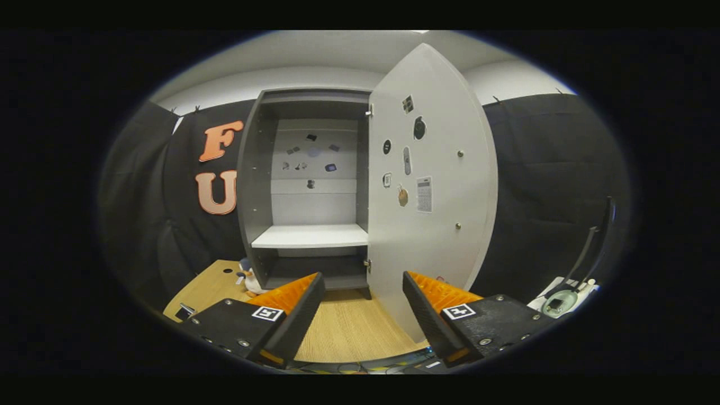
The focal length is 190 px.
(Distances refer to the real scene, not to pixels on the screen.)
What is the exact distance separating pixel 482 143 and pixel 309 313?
8.59 inches

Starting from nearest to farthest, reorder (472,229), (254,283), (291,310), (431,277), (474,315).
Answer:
1. (474,315)
2. (291,310)
3. (472,229)
4. (431,277)
5. (254,283)

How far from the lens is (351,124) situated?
2.497ft

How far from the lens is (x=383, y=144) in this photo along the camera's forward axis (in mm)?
395

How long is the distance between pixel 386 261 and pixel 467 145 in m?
0.33

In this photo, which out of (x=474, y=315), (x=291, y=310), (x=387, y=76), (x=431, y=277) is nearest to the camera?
(x=474, y=315)

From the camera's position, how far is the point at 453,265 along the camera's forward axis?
0.603ft

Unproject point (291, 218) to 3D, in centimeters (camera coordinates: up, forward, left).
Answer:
(-5.8, 75.1, 31.1)

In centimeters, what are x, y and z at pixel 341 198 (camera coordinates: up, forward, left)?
(4.5, 80.2, 8.7)

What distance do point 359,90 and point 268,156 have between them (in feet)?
1.46

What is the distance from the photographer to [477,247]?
0.489 feet

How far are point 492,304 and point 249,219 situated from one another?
1.926 ft

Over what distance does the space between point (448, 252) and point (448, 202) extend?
0.230 ft

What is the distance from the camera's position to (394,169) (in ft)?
1.12

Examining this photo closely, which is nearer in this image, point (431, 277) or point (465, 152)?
point (465, 152)

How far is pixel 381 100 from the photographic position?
387mm

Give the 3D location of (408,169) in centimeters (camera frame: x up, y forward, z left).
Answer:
(7.1, 28.6, -7.9)

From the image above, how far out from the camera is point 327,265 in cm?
72.5

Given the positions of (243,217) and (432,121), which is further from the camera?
(243,217)

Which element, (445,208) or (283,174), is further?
(283,174)

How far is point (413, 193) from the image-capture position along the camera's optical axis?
27.7cm

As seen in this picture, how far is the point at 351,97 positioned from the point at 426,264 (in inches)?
23.91

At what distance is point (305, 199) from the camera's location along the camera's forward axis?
75.7 cm
